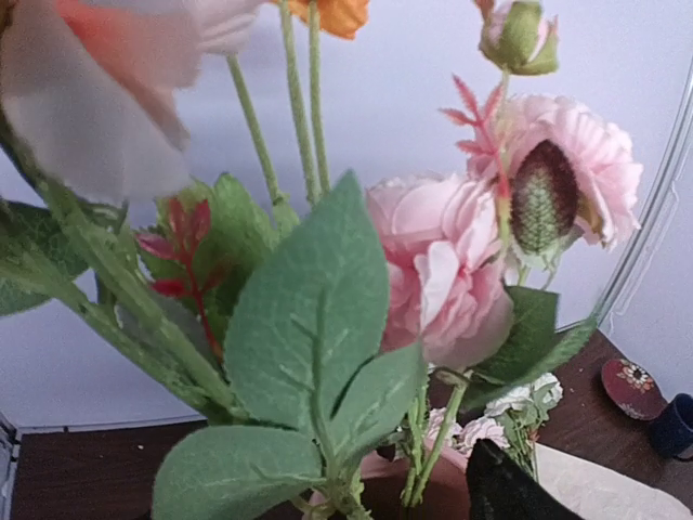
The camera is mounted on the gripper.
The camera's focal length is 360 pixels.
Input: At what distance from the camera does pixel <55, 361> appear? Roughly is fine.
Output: Approx. 33 cm.
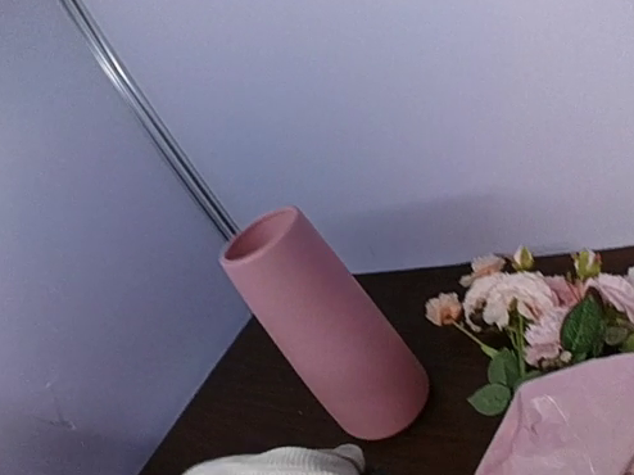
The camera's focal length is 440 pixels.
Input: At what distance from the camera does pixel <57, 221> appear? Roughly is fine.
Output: Approx. 67 cm.
